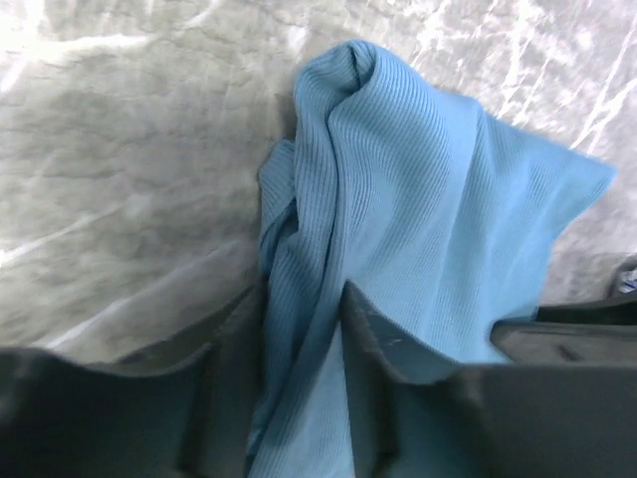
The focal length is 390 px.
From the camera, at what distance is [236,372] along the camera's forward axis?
98 mm

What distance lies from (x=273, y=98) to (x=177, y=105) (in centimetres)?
3.2

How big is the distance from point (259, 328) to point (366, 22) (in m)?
0.119

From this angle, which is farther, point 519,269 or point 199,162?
point 519,269

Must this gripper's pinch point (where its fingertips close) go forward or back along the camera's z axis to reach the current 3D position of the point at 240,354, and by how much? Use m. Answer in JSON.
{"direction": "back", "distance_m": 0.047}

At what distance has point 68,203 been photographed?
4.25 inches

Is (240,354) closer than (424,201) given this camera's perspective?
Yes

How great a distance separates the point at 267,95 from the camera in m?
0.131

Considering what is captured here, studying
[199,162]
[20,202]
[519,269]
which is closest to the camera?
[20,202]

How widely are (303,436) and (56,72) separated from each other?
0.140 m

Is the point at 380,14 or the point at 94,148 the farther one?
the point at 380,14

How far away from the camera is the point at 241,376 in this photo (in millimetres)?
105

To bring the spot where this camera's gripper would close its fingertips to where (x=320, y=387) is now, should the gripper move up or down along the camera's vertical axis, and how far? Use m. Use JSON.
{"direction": "down", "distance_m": 0.036}

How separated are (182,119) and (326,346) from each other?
8.9 cm

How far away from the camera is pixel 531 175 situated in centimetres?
18.3

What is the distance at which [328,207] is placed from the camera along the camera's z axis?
0.425 ft

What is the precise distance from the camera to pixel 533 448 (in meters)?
0.030

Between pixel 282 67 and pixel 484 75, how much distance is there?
113 millimetres

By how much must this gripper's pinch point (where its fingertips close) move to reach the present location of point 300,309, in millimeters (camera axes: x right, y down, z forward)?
(0, 6, -13)

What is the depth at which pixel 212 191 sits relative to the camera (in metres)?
0.130

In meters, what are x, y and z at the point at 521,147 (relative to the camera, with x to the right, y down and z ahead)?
(0.093, -0.043, 0.177)

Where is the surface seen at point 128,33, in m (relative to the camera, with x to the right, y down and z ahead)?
(-0.051, -0.057, 0.105)

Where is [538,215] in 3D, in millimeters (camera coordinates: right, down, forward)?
(111, -13, 193)

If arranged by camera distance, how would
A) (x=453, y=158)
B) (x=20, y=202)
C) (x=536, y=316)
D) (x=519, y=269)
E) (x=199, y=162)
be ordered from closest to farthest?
(x=20, y=202)
(x=199, y=162)
(x=453, y=158)
(x=519, y=269)
(x=536, y=316)

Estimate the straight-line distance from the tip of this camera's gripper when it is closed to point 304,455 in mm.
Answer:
66

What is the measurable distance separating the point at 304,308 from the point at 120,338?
0.061 metres

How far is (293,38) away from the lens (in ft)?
0.429
